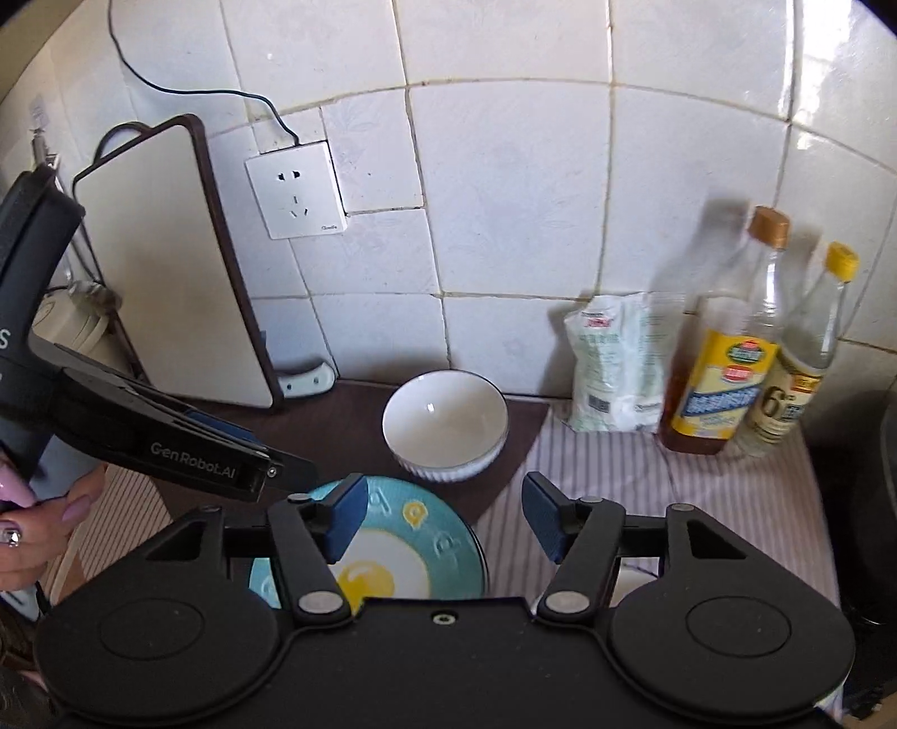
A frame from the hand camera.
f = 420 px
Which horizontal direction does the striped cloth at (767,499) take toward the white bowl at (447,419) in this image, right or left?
left
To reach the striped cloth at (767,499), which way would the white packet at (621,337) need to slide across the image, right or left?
right
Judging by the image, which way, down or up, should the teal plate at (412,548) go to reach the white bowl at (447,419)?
up
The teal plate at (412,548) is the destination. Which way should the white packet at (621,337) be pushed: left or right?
left
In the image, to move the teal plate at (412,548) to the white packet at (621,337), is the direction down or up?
up
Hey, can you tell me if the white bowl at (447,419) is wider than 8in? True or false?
false
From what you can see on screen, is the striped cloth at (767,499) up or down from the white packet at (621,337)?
down
